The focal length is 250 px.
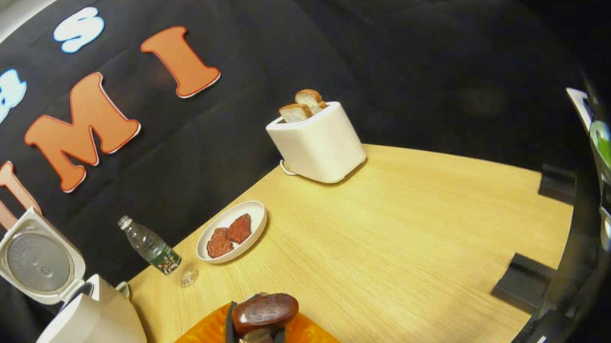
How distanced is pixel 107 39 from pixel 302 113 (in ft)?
2.338

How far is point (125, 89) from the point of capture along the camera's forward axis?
1.798ft

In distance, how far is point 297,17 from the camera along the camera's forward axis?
2.495 ft

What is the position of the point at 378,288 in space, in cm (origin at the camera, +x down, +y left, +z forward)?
(15.2, -9.5, 25.0)

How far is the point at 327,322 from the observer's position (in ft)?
0.768

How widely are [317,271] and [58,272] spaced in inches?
23.50

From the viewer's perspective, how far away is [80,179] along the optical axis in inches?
20.02

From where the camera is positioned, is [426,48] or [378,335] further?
[426,48]

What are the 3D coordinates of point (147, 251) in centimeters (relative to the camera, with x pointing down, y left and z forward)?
(17.5, 30.2, 37.4)

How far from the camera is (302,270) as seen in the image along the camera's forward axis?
0.338m

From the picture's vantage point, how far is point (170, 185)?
66.8cm

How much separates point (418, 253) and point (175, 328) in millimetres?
427

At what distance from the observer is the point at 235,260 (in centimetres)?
43.2

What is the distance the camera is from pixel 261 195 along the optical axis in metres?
0.648

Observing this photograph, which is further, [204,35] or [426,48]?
[204,35]

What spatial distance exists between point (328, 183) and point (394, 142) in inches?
21.71

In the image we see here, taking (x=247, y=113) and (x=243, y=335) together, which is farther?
(x=247, y=113)

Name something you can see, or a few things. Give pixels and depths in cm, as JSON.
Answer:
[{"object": "white rice cooker", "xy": [89, 331], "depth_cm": 16.5}, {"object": "dark brown wooden spoon", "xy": [264, 313], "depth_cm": 9.7}]
